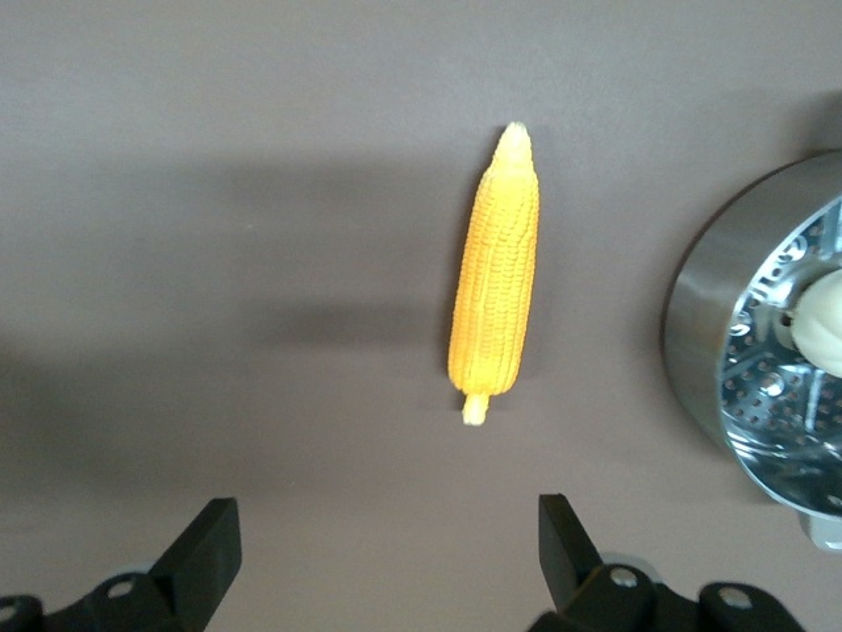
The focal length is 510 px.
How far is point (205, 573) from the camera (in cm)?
12.5
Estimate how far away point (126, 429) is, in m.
0.41
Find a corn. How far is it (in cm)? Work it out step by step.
Position in the image: (497, 260)
Endpoints: (474, 424), (519, 123)
Size in pixels = sqrt((519 - 474)^2 + (424 - 123)^2) = 304 px
Real size ≈ 20.5 cm
Distance from the camera = focal length * real size / size in pixels = 510 * 20.5 / 304 = 34.4 cm
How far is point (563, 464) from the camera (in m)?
0.41
